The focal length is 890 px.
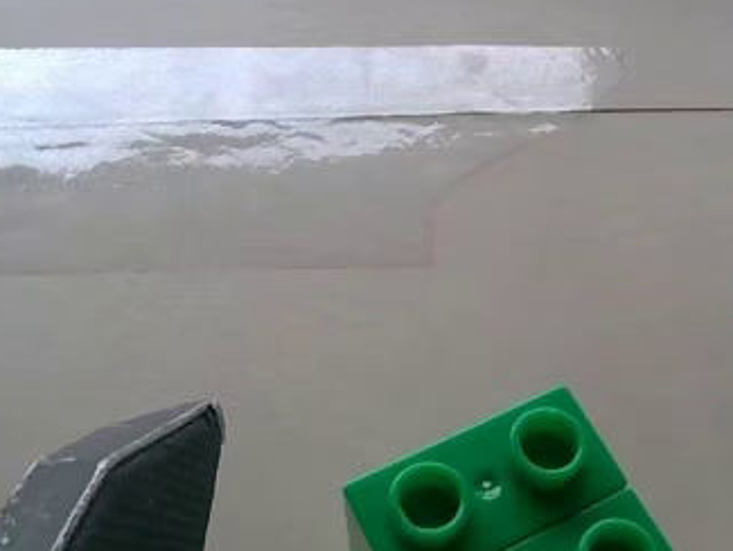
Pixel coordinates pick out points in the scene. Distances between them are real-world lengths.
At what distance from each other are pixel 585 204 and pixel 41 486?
0.13 m

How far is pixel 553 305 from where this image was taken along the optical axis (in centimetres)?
16.2

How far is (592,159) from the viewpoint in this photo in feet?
0.60

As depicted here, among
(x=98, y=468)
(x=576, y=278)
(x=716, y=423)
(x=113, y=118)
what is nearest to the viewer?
(x=98, y=468)

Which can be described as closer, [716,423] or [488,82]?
[716,423]

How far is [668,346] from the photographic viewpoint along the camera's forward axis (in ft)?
0.51

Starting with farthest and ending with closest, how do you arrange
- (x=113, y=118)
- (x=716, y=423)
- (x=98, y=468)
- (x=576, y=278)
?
(x=113, y=118) → (x=576, y=278) → (x=716, y=423) → (x=98, y=468)

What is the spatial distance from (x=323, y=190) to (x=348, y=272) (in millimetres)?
21

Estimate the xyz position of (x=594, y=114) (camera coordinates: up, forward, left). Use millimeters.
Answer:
(35, 192, -49)

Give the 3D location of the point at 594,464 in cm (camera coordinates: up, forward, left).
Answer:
(-2.3, 10.7, -2.8)

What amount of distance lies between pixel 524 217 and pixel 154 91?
83 mm

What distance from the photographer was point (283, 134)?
190mm

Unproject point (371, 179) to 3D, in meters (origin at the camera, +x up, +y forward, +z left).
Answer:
(0.019, 0.182, -0.001)

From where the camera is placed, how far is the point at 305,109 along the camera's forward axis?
19.5 cm

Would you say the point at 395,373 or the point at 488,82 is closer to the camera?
the point at 395,373

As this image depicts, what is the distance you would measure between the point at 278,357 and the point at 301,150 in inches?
1.99

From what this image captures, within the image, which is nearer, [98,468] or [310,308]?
[98,468]

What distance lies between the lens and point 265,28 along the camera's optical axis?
211 mm

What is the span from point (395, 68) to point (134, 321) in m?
0.08

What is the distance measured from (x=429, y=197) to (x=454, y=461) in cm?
8.0

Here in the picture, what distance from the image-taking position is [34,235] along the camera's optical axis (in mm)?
174

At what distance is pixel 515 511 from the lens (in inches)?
4.09

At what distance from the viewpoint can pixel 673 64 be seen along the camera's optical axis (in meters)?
0.20
